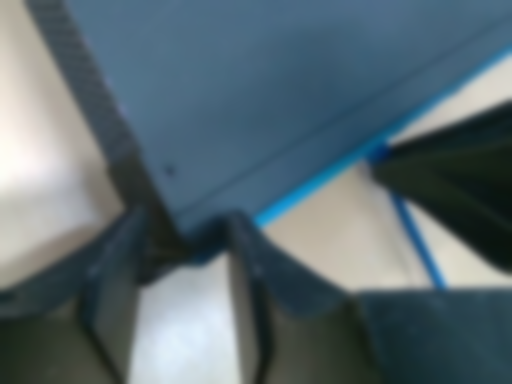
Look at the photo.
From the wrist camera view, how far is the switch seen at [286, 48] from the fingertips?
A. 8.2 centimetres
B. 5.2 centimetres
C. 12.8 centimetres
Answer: A. 8.2 centimetres
